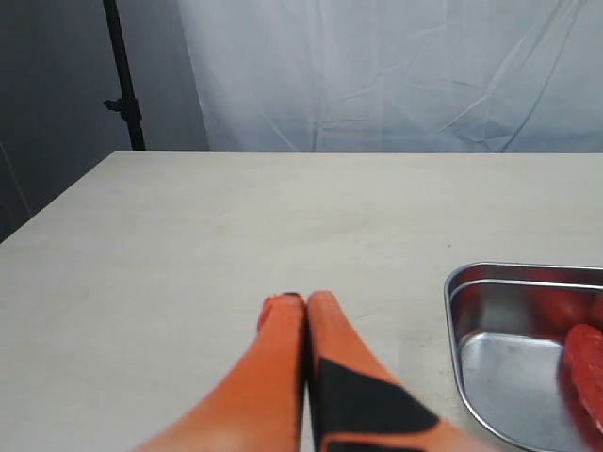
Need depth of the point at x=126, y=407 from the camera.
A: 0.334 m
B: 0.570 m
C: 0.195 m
A
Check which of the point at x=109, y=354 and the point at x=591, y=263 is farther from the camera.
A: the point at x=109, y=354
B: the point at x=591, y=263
B
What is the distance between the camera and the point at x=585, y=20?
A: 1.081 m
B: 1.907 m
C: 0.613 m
C
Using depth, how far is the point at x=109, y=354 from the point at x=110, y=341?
0.015 m.
